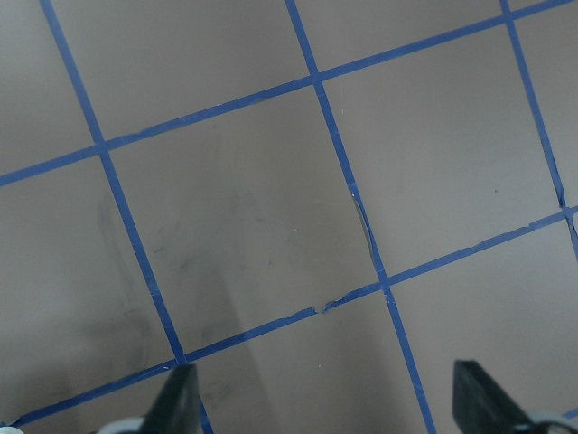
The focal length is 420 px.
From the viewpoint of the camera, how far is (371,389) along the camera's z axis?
48.8cm

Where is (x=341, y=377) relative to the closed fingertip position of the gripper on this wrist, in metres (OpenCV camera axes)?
(0.047, 0.125, 0.322)

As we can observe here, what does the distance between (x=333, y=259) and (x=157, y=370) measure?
0.227m

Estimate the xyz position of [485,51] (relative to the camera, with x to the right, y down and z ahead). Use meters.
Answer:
(0.225, -0.192, 0.482)

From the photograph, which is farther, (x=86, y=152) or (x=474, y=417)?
(x=86, y=152)

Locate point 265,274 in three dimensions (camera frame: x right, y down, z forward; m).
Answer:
(-0.027, 0.062, 0.464)

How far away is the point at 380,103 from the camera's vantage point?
1.542 ft

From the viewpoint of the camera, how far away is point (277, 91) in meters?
0.455

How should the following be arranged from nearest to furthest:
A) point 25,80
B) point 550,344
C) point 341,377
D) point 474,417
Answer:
point 474,417 → point 25,80 → point 341,377 → point 550,344

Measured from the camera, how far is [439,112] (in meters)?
0.479

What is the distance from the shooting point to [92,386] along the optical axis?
44.6cm

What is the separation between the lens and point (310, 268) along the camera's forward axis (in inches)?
18.52

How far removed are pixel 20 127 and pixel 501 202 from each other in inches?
21.04

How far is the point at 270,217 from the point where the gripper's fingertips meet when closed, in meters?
0.309

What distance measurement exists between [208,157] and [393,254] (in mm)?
234

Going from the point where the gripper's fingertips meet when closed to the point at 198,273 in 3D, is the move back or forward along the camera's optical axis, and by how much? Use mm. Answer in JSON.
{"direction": "forward", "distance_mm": 294}

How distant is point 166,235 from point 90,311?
112 mm

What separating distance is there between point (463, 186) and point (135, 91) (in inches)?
14.91

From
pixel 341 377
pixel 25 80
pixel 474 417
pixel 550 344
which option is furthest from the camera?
pixel 550 344

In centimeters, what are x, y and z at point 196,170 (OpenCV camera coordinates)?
(-10.0, -5.1, 44.8)

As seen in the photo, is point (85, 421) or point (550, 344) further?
point (550, 344)

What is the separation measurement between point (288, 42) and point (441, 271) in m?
0.312

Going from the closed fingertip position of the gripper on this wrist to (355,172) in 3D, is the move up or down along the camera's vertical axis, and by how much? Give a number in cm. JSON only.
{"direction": "up", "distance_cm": 11.0}

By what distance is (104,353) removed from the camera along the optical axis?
17.56 inches

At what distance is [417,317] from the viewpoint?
1.610ft

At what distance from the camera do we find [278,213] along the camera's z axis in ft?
1.517
